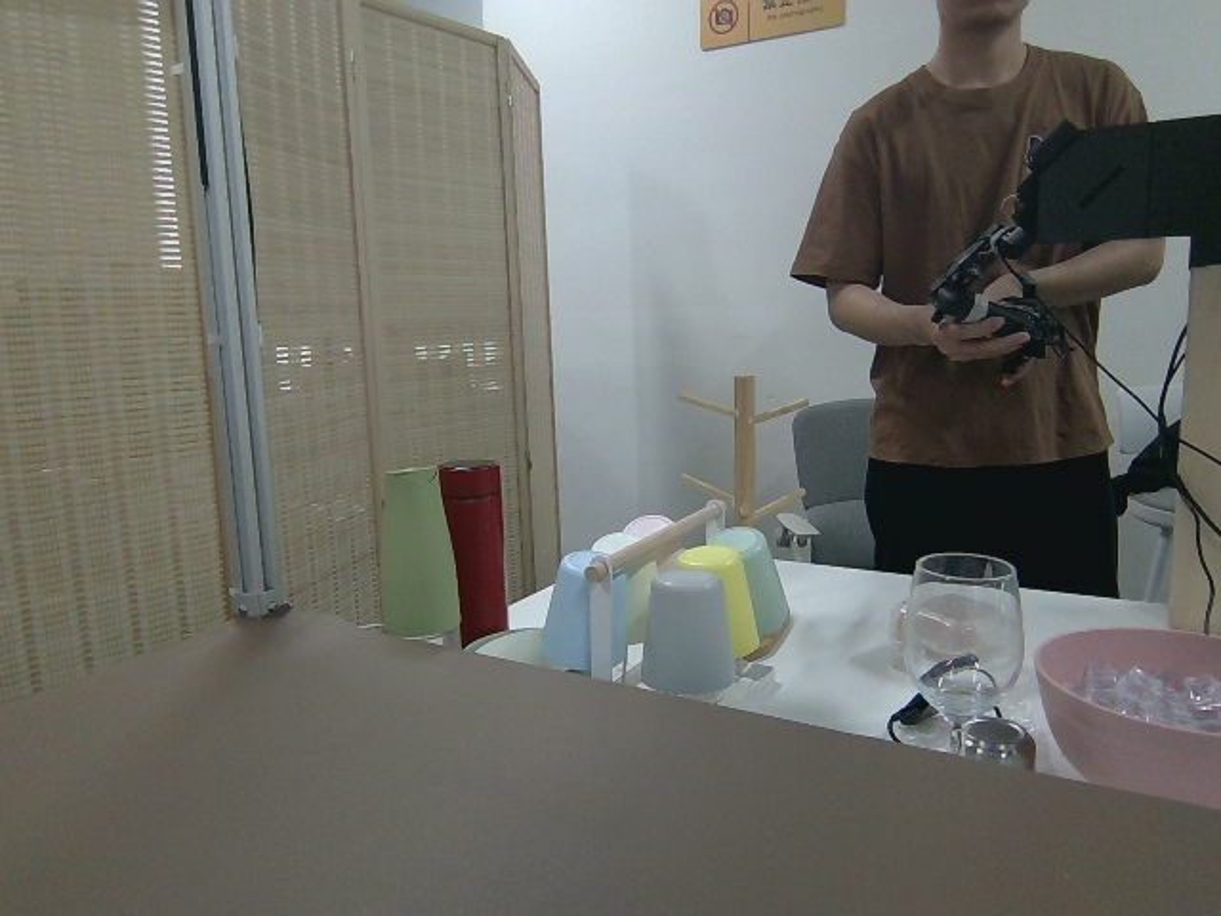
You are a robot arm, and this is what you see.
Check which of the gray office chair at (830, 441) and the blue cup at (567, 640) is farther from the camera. The gray office chair, by depth.
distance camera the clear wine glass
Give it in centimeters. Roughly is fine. It's 56 cm away.
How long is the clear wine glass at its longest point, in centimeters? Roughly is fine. 11 cm.
